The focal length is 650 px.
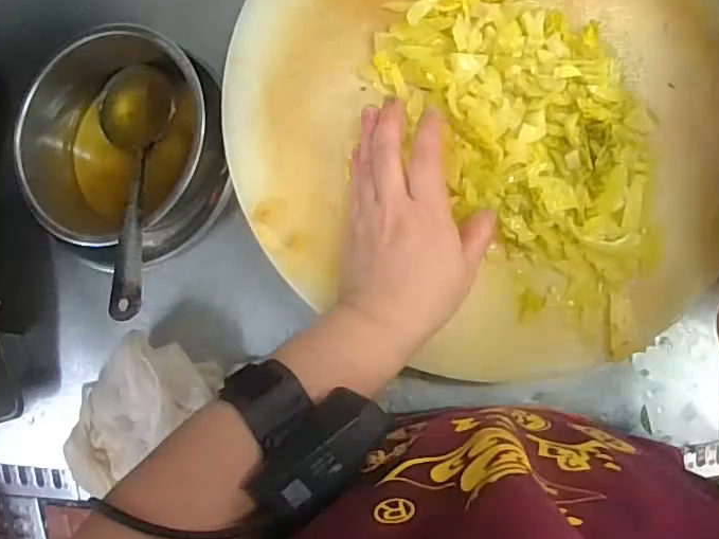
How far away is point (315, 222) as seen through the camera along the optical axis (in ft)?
1.409

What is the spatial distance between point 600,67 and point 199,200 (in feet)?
1.032

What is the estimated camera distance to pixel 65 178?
0.493 m

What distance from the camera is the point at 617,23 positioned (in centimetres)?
41.4

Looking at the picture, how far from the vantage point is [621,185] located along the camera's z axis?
0.398 metres

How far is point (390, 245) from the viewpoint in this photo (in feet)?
1.228

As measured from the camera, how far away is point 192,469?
29.8cm

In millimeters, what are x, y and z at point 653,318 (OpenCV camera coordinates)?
(206, 35, 425)

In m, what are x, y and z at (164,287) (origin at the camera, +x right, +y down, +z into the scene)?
(-0.161, 0.014, 0.518)

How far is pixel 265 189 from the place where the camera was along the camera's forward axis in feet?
1.418

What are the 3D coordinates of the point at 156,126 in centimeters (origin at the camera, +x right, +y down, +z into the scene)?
(-16.4, -11.2, 49.2)

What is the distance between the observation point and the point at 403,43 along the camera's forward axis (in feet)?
1.359

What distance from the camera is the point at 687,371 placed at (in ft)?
1.589
